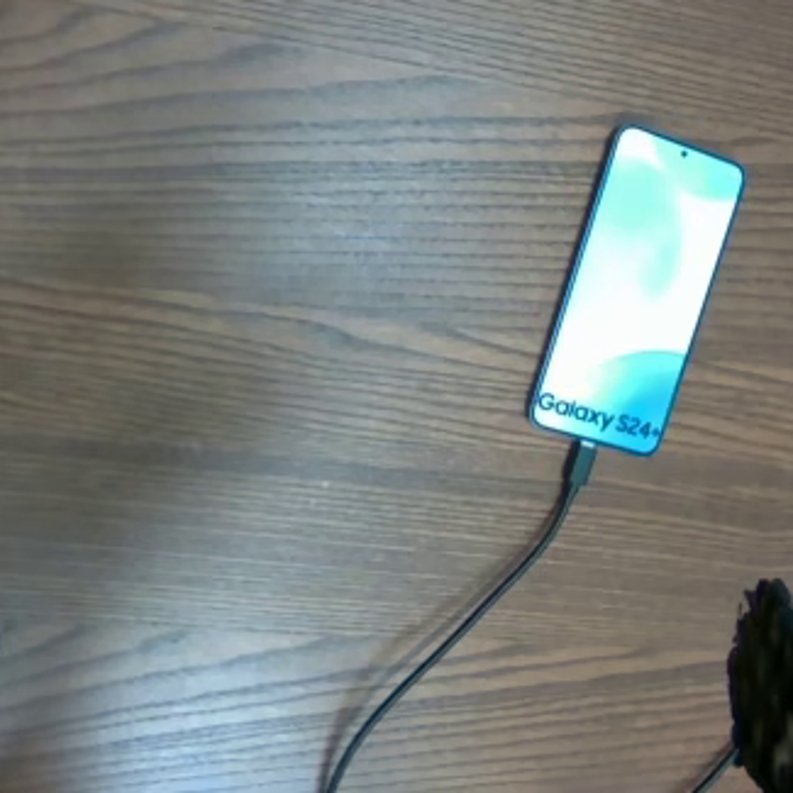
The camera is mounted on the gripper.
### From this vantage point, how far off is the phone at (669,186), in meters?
0.398

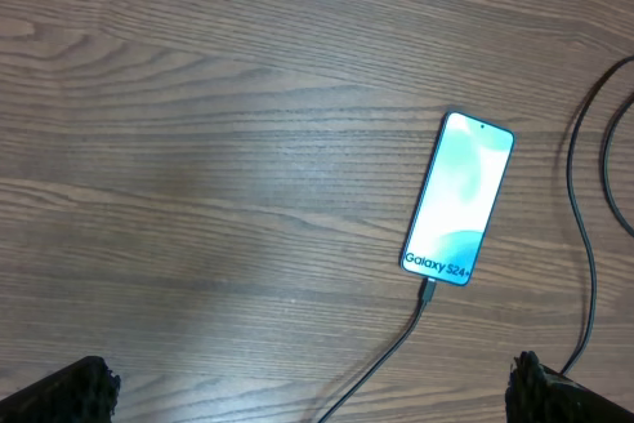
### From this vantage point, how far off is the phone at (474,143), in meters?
0.398

